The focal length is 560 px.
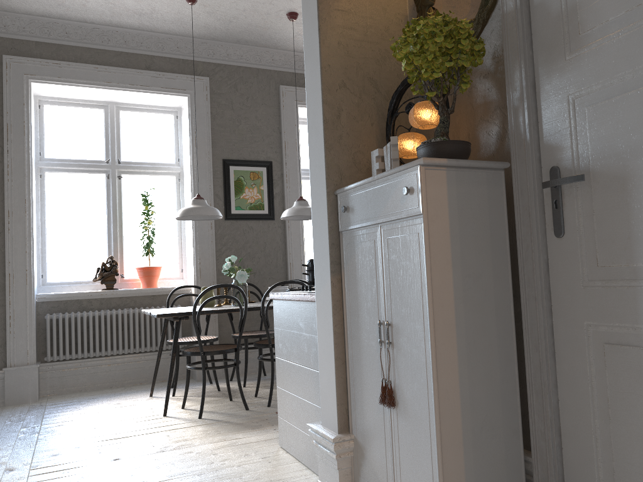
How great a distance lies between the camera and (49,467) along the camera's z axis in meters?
2.94

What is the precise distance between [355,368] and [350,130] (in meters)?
1.00

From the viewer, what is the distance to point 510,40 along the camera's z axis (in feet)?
6.25

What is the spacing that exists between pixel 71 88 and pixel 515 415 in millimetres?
4873

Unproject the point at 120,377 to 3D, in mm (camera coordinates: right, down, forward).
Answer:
(-2108, 1278, 5204)

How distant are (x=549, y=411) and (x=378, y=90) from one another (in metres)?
1.49

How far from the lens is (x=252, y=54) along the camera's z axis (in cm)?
575

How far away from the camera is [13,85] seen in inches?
189

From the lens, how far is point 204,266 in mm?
5397

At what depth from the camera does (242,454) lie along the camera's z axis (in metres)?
2.99

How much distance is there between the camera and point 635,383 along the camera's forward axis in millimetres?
1542

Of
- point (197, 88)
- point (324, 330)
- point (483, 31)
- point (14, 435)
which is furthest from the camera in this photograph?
point (197, 88)

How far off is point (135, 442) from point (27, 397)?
1.93 metres

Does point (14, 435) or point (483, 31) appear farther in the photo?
point (14, 435)

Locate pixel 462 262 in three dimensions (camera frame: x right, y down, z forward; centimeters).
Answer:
(38, 7, 180)

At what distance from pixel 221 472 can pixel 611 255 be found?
6.81 feet

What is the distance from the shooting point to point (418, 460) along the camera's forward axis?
1818mm

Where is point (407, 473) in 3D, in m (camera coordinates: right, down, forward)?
(0.21, 0.79, 1.88)

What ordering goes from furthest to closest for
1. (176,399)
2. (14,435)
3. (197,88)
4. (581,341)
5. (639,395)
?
(197,88)
(176,399)
(14,435)
(581,341)
(639,395)

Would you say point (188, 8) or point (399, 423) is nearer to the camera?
point (399, 423)

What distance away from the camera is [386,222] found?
197cm

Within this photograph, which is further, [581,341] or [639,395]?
[581,341]

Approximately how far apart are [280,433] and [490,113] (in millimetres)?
2047
